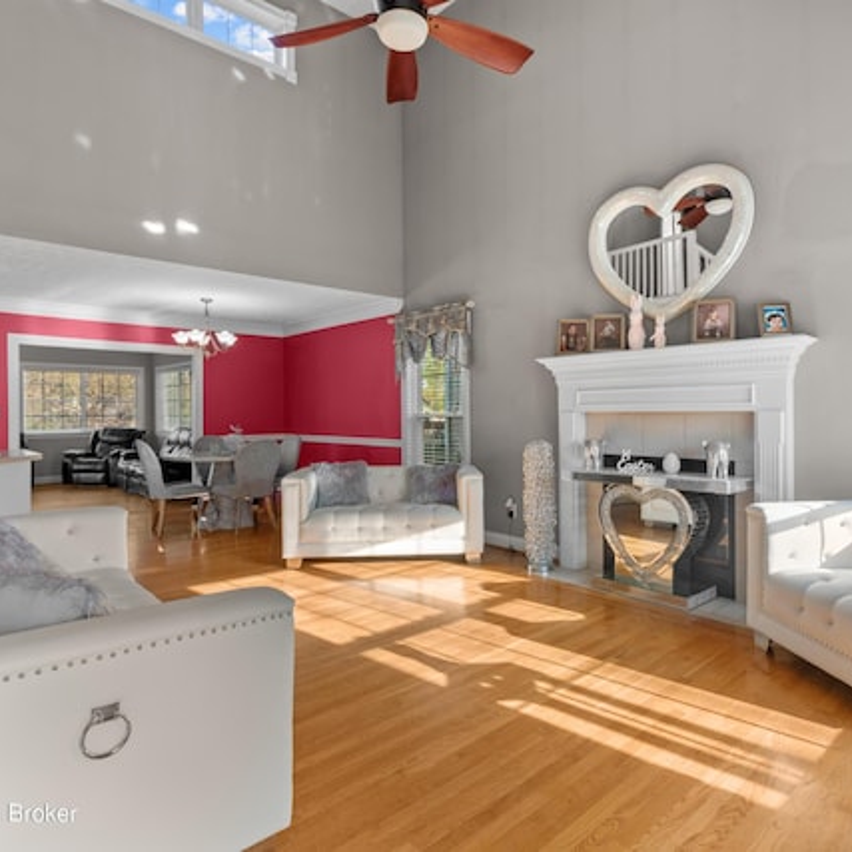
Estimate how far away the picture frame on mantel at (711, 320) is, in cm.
385.5
